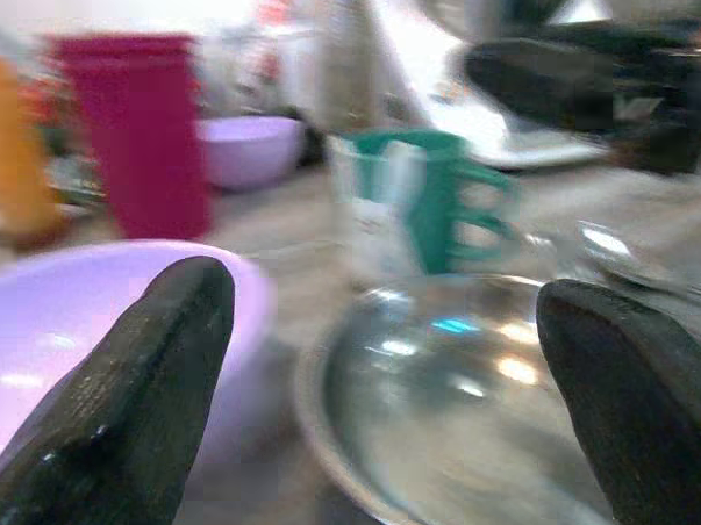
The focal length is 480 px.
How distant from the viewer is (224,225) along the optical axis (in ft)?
1.362

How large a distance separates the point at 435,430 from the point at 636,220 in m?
0.298

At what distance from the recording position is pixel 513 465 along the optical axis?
0.573 ft

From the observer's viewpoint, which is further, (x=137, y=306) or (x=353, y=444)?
(x=353, y=444)

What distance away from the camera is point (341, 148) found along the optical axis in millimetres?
262

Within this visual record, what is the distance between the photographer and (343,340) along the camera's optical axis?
0.205 m

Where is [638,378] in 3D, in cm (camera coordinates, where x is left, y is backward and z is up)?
(-4.2, -6.9, -1.7)

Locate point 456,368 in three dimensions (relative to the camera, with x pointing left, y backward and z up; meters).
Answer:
(-0.048, -0.215, -0.048)

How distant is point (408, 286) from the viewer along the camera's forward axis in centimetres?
23.5

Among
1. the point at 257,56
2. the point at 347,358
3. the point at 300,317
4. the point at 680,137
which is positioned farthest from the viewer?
the point at 257,56

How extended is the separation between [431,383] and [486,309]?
0.052 meters

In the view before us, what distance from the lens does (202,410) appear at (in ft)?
0.279

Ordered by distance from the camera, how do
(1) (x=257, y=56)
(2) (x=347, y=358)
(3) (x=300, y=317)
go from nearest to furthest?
(2) (x=347, y=358), (3) (x=300, y=317), (1) (x=257, y=56)

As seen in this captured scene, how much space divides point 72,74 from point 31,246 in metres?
0.150

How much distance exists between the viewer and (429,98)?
487 mm

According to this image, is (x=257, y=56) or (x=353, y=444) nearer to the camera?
(x=353, y=444)

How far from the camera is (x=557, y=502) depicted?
0.159m

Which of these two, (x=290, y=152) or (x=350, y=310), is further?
(x=290, y=152)

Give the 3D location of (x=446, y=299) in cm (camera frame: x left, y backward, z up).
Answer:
(-4.8, -23.7, -1.8)

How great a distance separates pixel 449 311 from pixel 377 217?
64mm

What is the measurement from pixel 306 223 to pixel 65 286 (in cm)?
22.5

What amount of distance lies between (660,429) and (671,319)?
0.060ft

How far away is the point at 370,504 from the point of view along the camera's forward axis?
14.0 centimetres
